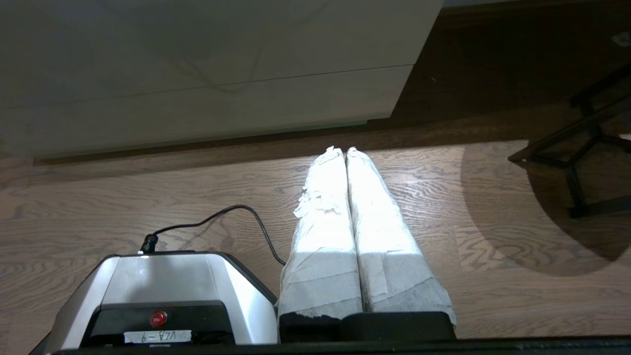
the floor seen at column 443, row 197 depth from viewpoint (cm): 93.8
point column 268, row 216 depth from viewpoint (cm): 94.0
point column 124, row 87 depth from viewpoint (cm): 60.5
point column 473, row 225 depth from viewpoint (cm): 91.9
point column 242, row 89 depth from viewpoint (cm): 66.6
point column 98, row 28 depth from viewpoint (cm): 45.2
